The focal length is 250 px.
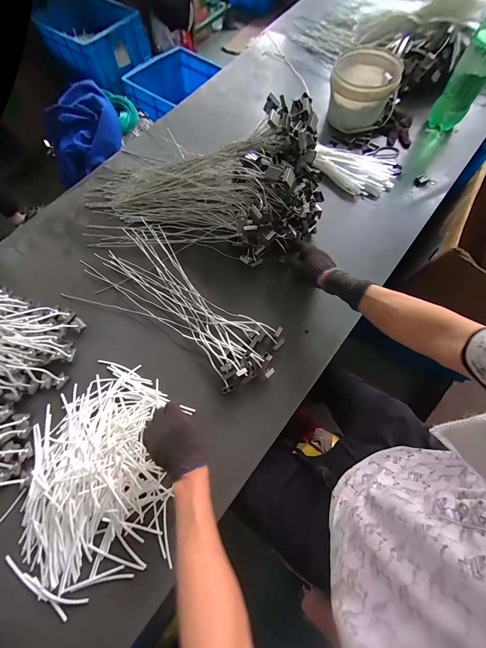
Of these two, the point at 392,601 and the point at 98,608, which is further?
the point at 98,608

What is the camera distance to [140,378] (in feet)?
2.003

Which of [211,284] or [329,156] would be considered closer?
[211,284]

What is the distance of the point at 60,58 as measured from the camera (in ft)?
5.638

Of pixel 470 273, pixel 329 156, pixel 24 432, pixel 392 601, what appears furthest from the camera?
pixel 329 156

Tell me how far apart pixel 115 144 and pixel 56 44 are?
4.502ft

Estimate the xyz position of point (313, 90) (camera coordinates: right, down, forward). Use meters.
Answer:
(0.318, -1.050, 1.129)

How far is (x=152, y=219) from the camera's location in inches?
30.13

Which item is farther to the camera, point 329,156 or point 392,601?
point 329,156

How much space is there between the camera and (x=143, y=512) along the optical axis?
510mm

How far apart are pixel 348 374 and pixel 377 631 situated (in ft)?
1.858

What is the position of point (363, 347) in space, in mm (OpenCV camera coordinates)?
(663, 127, 1381)

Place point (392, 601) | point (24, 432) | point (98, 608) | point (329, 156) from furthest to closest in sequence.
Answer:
point (329, 156)
point (24, 432)
point (98, 608)
point (392, 601)

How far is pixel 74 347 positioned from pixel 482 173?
138.4cm

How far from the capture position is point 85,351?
2.108 ft

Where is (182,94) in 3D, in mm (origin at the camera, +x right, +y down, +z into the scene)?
(-412, -1561, 1707)

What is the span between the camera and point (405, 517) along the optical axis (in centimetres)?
26.8

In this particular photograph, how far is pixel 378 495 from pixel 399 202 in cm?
86.1

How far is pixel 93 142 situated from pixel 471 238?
1614 mm

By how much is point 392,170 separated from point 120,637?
1339 millimetres

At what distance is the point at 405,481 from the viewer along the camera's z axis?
36.7 cm

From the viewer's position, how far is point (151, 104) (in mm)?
1313

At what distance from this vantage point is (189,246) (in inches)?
28.38
